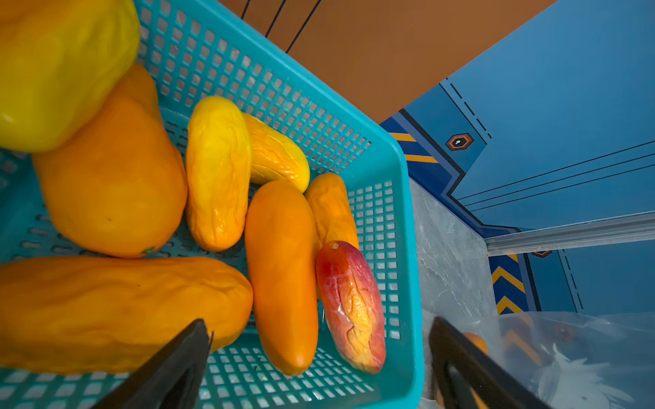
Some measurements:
Question: In image terms, is the yellow mango at pixel (219, 148) left of the end effector? True or false?
Answer: True

Question: Before grasping the teal basket at pixel (203, 54), what lateral and vertical alignment move is needed (cm)?
Answer: Left: 10 cm, up: 10 cm

Question: Along the gripper's forward direction, how far do the fingertips have left to the yellow mango at pixel (219, 148) (cm)?
Answer: ~10 cm

Question: Does the robot need to move its hand up or down, as its camera sees things, to point at the yellow mango at pixel (219, 148)?
Answer: Up

Question: In the direction the gripper is pointing, how far off is the teal basket at pixel (203, 54) (cm)?
Answer: ~17 cm

